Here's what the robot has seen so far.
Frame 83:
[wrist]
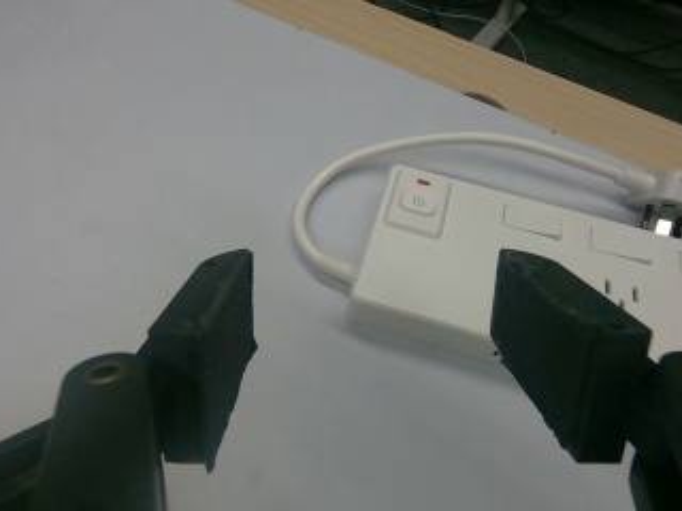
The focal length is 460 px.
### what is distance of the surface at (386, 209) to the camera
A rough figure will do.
~234 mm

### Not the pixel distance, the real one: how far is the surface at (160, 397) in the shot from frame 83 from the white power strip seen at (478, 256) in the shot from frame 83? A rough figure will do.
~180 mm

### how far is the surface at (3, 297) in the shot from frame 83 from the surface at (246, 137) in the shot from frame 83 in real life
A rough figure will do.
~156 mm

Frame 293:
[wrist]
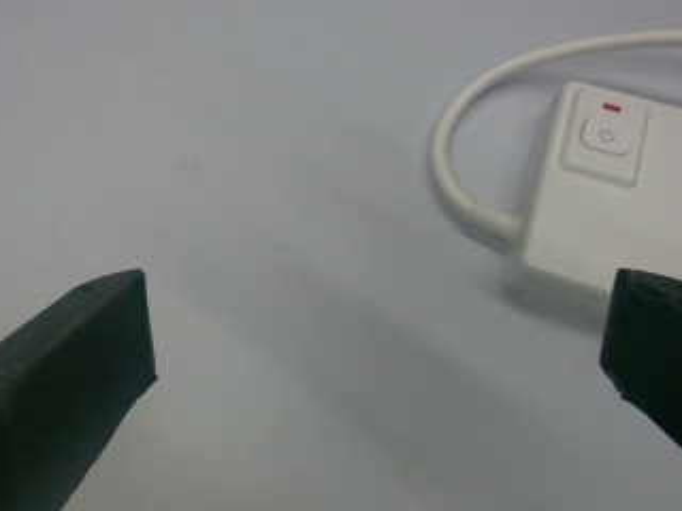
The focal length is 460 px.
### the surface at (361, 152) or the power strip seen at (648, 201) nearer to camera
the power strip seen at (648, 201)

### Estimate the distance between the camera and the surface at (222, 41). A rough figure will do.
~234 mm

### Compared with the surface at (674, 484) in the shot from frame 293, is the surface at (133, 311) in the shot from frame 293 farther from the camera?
no

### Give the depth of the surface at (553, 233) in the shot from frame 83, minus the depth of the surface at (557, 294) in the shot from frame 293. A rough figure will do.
57 mm

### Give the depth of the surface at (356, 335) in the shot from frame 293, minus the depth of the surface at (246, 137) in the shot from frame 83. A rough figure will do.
-104 mm

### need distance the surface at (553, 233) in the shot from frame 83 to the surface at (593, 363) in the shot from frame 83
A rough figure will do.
~177 mm

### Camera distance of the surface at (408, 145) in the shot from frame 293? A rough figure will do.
~211 mm

